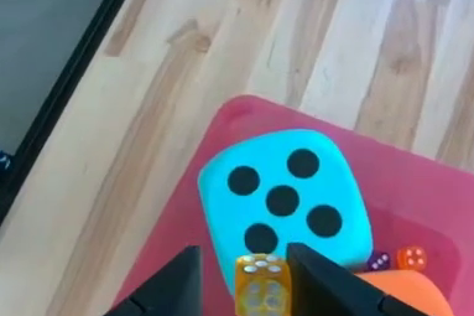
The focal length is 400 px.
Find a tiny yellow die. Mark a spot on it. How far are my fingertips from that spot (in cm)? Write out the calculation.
Where the fingertips would meet: at (251, 268), depth ≈ 10.9 cm
Tiny yellow die: at (262, 283), depth ≈ 9.7 cm
Forward = object depth − fingertip depth = 9.7 − 10.9 = -1.2 cm
Right of the fingertips ≈ 0.2 cm
Down from the fingertips ≈ 0.1 cm
Total distance = √(forward² + right² + down²) = √((-1.2)² + 0.2² + 0.1²) = 1.2 cm
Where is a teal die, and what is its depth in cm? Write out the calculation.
Pixel: (280, 193)
Edge pixels: (208, 225), (358, 187)
Apparent size = √((358 − 208)² + (225 − 187)²) = 155 px
Real size ≈ 7.9 cm
Distance from the camera = focal length × real size / apparent size = 400 × 7.9 / 155 = 20.4 cm
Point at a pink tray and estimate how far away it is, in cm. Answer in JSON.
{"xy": [439, 208], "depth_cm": 27.5}
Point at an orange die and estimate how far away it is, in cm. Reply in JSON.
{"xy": [411, 257], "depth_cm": 26.3}
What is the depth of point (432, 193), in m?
0.279
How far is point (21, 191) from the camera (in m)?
0.321
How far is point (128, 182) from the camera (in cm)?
31.1
